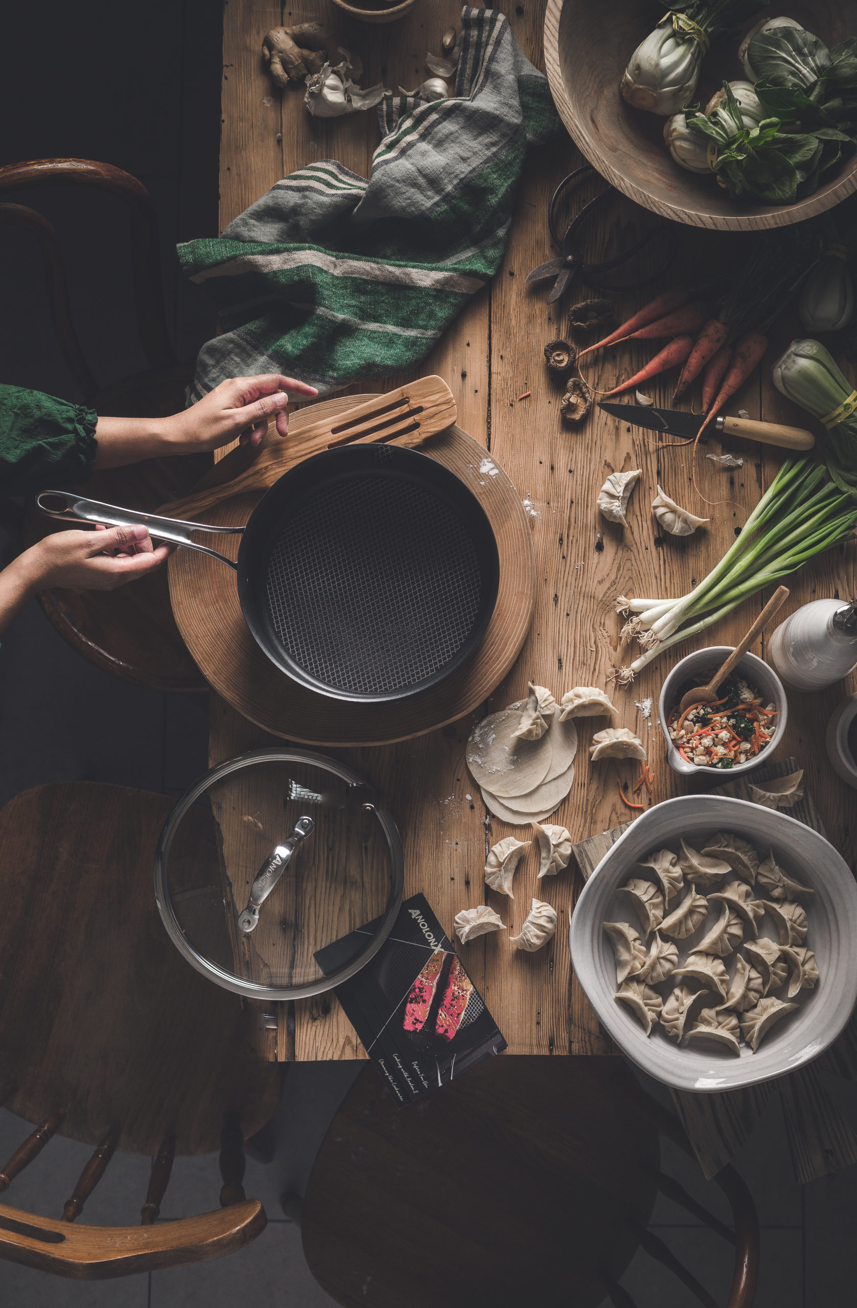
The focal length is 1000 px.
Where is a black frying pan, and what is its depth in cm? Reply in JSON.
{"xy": [351, 570], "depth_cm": 98.8}
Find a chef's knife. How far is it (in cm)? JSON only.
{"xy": [718, 424], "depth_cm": 105.1}
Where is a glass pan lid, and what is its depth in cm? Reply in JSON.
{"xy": [278, 872], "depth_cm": 94.9}
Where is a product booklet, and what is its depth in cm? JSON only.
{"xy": [415, 1005], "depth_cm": 98.3}
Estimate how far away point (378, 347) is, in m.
1.030
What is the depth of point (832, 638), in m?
0.938
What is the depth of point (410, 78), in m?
1.065
